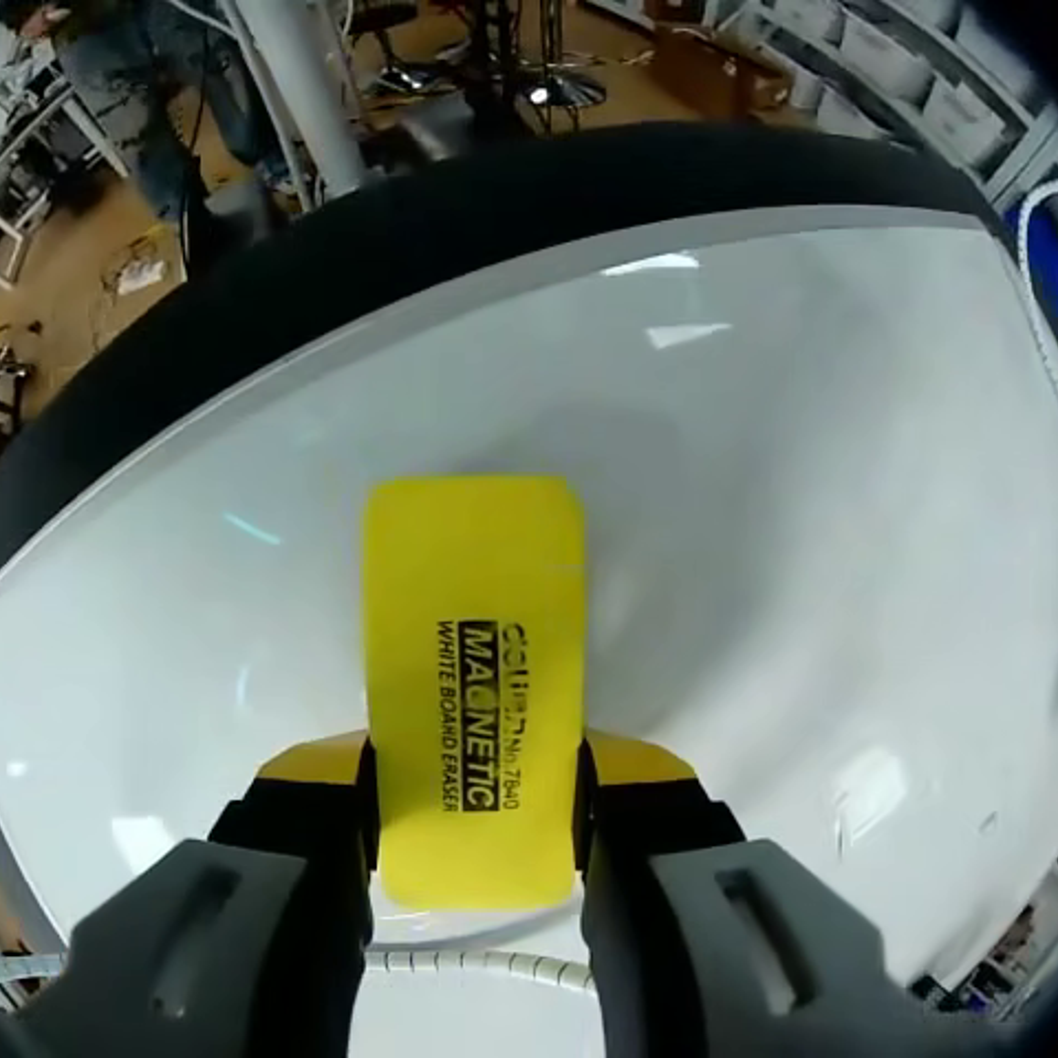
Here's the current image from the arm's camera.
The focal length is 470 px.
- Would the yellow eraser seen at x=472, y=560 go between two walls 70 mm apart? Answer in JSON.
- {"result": true}
